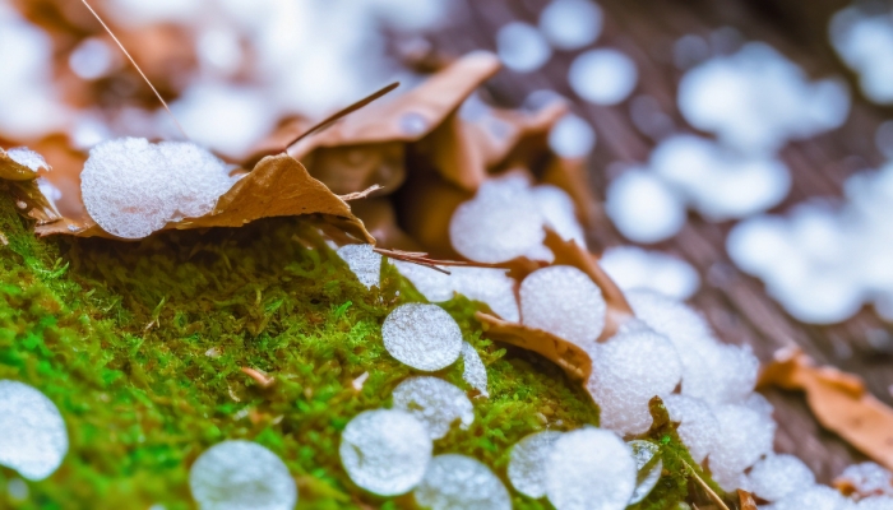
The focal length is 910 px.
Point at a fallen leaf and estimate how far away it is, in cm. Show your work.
Pixel: (250, 203)
Edges: (36, 228), (339, 198)
Apparent size = sqrt((339 - 36)**2 + (228 - 198)**2) = 304 px
Real size ~ 4.9 cm
Depth = focal length * real size / apparent size = 910 * 4.9 / 304 = 14.7 cm
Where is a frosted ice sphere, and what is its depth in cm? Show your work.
Pixel: (149, 184)
Edges: (81, 190), (230, 177)
Apparent size = sqrt((230 - 81)**2 + (190 - 177)**2) = 150 px
Real size ~ 2.5 cm
Depth = focal length * real size / apparent size = 910 * 2.5 / 150 = 15.2 cm
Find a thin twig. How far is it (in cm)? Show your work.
Pixel: (342, 114)
Edges: (283, 149), (398, 82)
Apparent size = sqrt((398 - 283)**2 + (149 - 82)**2) = 133 px
Real size ~ 2.4 cm
Depth = focal length * real size / apparent size = 910 * 2.4 / 133 = 16.4 cm
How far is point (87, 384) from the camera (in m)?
0.130
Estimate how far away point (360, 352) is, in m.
0.144
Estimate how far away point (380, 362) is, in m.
0.144
